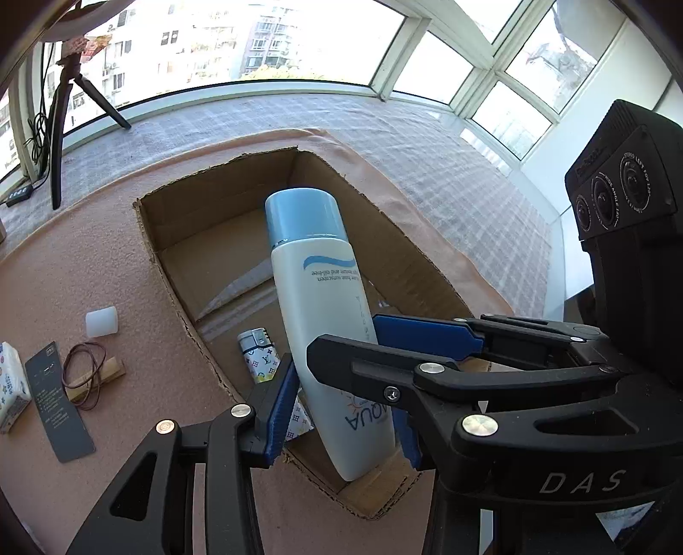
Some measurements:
1. Give me the range from the camera to point (484,169). (in centimetres)
Looks like 66.1 cm.
2. What is the distance between the camera and point (346,174) in centimetres?
34.3 cm or so.
3. How far is point (498,109) from me, looking through this camera in centimetres?
Looks like 96.2 cm.
4. How far are point (484,169) and point (346,174) from each other in centimetres?
My estimate is 57.5 cm.
